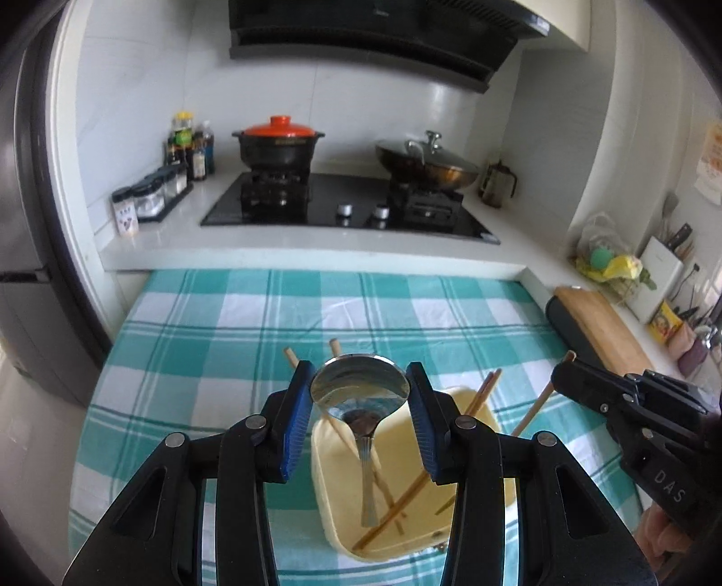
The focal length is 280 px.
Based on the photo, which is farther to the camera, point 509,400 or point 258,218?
point 258,218

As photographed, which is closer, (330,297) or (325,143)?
(330,297)

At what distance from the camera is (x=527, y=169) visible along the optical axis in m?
0.824

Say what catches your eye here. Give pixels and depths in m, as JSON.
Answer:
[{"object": "checked cloth", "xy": [225, 338], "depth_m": 0.396}, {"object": "tray", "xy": [408, 453], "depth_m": 0.245}]

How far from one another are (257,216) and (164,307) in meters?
0.296

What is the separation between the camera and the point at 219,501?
1.84 inches

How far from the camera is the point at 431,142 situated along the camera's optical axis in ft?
2.282

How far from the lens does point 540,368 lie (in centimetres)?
43.6

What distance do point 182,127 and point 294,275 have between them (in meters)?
0.709

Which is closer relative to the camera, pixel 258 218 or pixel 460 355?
pixel 460 355

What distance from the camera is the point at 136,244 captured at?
46.1cm

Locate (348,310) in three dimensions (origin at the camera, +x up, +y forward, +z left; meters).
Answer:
(-0.021, 0.485, 0.018)

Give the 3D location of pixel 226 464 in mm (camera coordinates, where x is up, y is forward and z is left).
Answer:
(-44, 59, 35)

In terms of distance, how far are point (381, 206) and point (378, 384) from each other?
1.963 feet

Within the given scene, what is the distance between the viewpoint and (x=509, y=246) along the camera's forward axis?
69.4 centimetres

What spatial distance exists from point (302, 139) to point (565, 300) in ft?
2.401

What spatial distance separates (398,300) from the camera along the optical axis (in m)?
0.526

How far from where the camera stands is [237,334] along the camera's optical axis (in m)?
0.408
